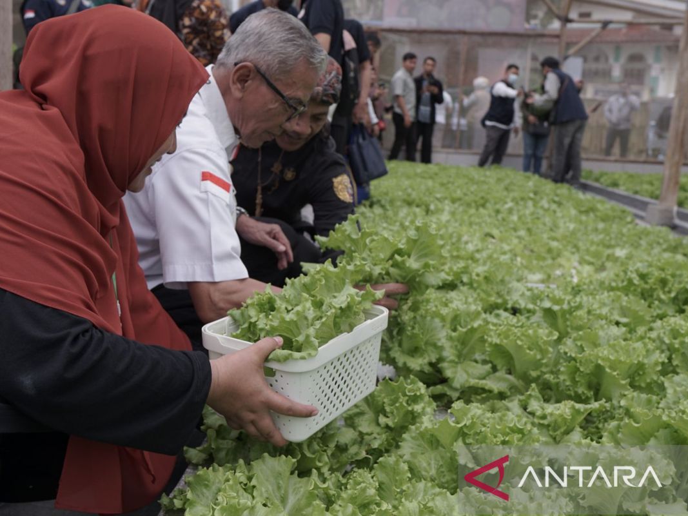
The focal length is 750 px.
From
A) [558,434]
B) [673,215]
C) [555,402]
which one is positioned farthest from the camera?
[673,215]

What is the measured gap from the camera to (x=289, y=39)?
2.60 m

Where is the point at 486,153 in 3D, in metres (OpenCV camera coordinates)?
(3.09, -2.27, 16.33)

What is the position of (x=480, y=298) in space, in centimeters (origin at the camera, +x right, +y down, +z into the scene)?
(71, 21, 392)

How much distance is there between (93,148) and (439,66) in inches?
717

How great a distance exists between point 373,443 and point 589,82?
18835 millimetres

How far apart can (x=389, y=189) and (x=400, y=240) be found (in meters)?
6.77

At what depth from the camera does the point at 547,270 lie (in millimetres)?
5290

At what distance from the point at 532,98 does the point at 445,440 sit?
12398 mm

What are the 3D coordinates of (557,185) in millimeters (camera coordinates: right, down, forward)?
(3335, -1134, 11797)

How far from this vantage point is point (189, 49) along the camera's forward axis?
15.2 feet

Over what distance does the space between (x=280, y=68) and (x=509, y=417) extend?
54.7 inches

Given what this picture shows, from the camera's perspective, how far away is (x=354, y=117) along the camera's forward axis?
7127 millimetres

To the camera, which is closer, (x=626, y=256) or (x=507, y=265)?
(x=507, y=265)

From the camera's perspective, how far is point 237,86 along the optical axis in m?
2.69

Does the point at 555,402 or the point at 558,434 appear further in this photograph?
the point at 555,402

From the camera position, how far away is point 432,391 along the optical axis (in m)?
2.89

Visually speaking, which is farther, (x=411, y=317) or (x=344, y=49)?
(x=344, y=49)

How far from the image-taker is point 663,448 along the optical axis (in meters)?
2.06

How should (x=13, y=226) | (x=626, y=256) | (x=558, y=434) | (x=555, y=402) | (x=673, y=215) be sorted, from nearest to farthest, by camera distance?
(x=13, y=226)
(x=558, y=434)
(x=555, y=402)
(x=626, y=256)
(x=673, y=215)

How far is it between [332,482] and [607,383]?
3.82 feet

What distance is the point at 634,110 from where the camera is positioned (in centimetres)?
1863

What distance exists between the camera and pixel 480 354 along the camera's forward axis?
314 centimetres
